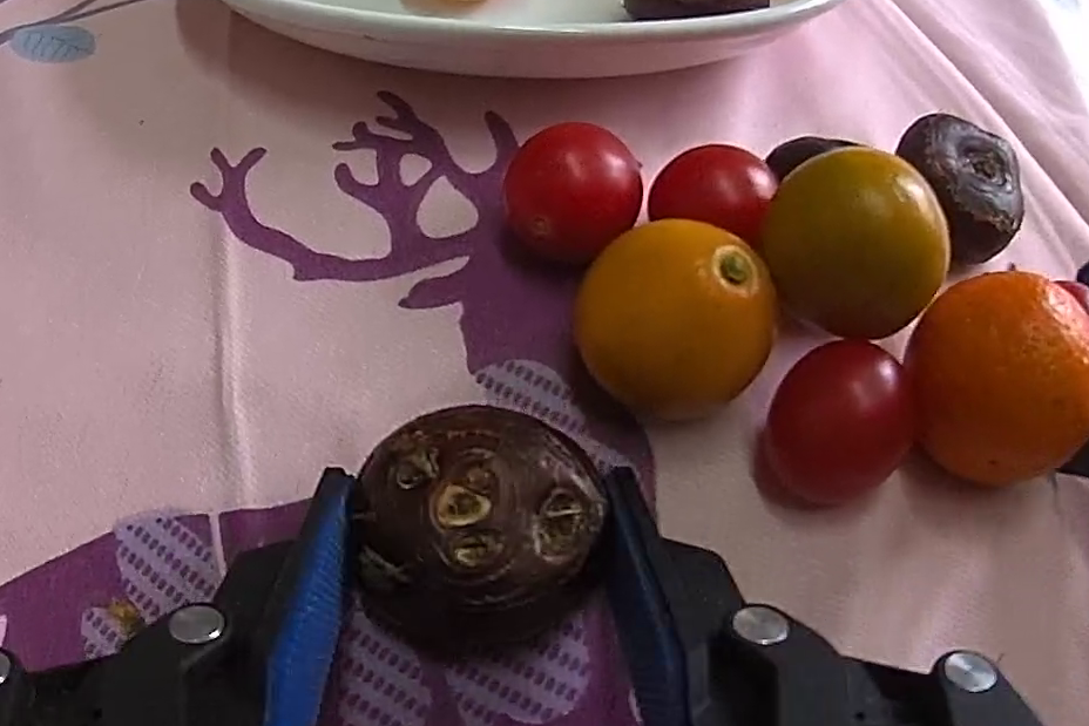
A grasp on the dark brown fruit located at (482, 510) requires a jaw opening of about 3.9 centimeters.
From where the picture was taken, the large orange located at (1003, 361) is about 10.4 centimeters away.
